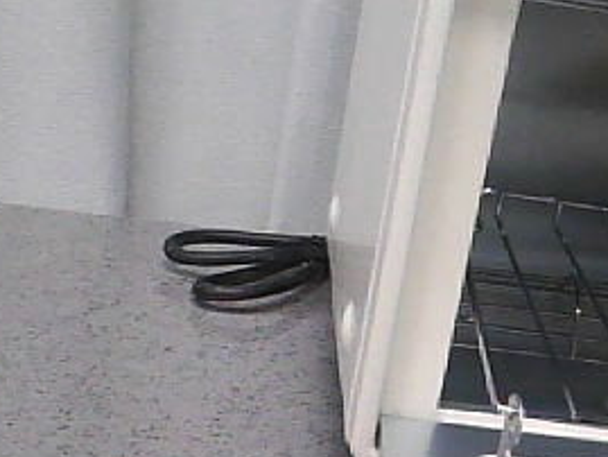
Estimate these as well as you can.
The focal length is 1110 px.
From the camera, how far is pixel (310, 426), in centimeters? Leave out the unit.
42.0
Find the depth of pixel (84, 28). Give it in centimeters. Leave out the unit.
58.6
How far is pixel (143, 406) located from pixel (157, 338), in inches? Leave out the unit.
2.3
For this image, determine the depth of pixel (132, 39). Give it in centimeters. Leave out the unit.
59.9
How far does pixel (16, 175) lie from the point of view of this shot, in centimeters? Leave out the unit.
60.9
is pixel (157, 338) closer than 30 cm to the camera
No.
